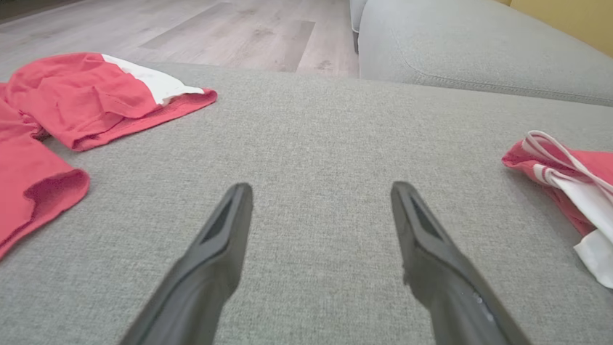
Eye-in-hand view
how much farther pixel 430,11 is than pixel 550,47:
22.6 cm
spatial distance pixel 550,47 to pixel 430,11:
33.5 cm
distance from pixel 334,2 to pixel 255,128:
298.5 cm
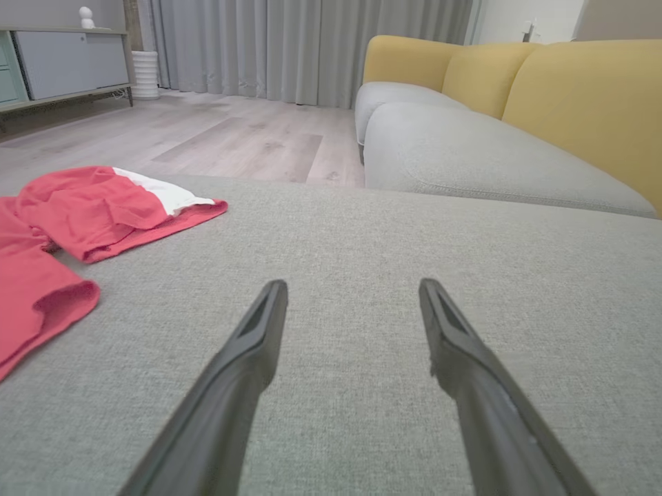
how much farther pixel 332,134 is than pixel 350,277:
219.8 cm
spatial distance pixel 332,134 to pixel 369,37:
153.5 cm
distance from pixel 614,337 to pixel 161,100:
353.4 cm
